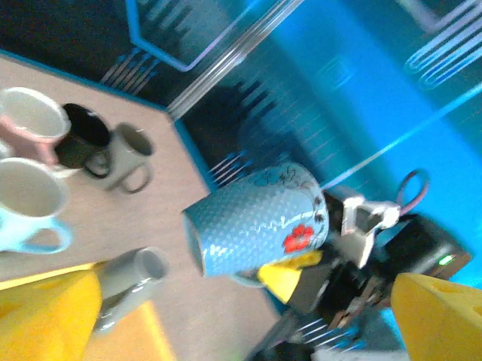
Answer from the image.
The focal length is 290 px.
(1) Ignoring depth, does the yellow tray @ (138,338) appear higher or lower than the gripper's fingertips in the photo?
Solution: lower
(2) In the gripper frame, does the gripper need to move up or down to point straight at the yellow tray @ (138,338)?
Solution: down
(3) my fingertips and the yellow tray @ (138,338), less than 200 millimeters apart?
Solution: no
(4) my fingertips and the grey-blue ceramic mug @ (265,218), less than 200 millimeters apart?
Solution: yes
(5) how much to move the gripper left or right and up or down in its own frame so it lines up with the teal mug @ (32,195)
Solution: left by 260 millimeters and down by 104 millimeters
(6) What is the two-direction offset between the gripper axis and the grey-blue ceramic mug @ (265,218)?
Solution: right by 15 millimeters and down by 53 millimeters
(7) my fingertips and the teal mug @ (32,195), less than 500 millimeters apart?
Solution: yes
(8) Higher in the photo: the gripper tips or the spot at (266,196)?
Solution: the spot at (266,196)
